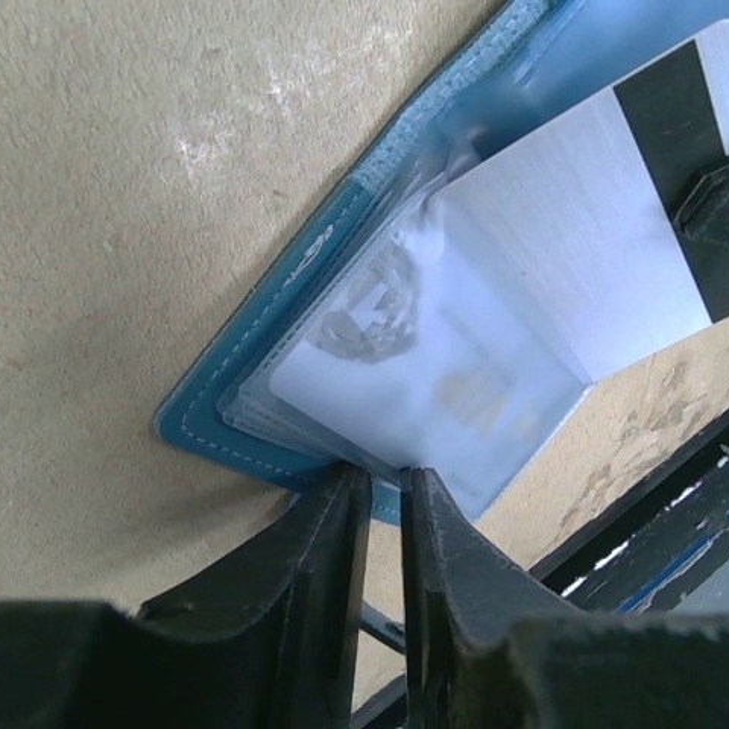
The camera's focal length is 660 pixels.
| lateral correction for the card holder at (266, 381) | Left: 20 mm. |
